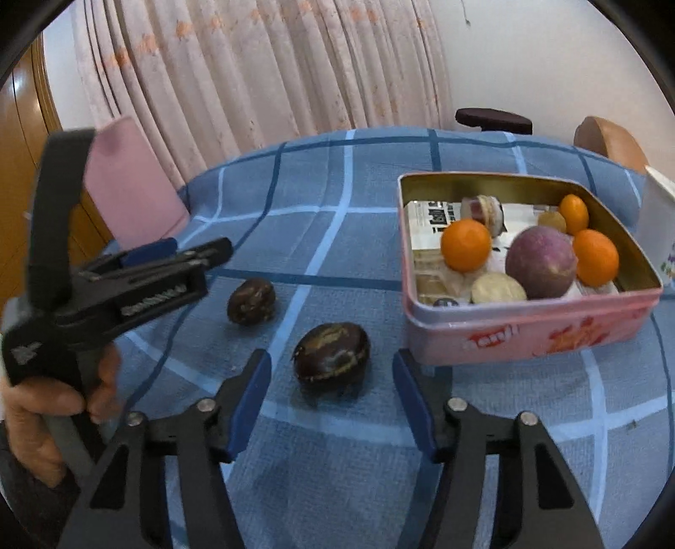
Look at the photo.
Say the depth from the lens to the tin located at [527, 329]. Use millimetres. about 96 mm
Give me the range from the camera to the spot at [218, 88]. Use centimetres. about 74.7 cm
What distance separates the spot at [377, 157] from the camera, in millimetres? about 273 mm
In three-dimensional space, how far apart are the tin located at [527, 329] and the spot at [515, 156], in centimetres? about 23.6 cm
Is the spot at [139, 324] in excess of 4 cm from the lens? yes
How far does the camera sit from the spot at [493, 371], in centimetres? about 11.6 cm
